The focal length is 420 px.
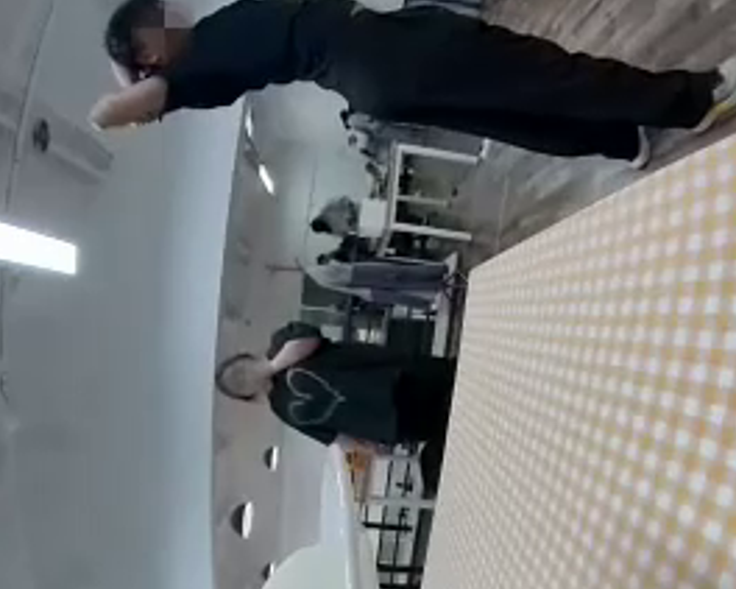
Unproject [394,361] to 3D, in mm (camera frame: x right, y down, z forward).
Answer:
(117, 289, 1844)

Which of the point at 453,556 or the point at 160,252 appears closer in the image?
the point at 453,556

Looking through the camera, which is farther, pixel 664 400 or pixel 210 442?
pixel 210 442

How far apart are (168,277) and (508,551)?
3.899 metres

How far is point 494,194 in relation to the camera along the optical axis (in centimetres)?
305.3

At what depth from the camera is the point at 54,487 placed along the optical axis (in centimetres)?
302.4

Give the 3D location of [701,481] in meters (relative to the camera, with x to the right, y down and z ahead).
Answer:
(0.187, 0.091, 0.182)

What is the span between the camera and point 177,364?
3.647 metres

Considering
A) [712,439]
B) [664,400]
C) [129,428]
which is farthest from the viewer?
[129,428]

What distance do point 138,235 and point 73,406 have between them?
1697 mm

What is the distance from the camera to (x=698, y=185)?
24.0 centimetres

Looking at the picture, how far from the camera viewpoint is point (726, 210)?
0.694 feet

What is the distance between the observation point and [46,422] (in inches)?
118.82

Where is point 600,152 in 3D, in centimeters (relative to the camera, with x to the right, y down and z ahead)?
(77.3, -51.5, 137.2)

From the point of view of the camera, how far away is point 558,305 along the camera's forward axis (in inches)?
16.43

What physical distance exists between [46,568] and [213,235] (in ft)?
11.207

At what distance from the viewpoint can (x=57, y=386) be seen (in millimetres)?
3188

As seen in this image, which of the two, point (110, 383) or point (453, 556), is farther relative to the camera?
point (110, 383)

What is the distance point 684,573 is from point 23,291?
3.896 metres

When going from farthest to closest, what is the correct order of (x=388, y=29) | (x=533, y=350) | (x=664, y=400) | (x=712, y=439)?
(x=388, y=29) > (x=533, y=350) > (x=664, y=400) > (x=712, y=439)

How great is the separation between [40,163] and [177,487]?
10.006 ft

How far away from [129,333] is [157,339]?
0.903 feet

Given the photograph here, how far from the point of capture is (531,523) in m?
0.369
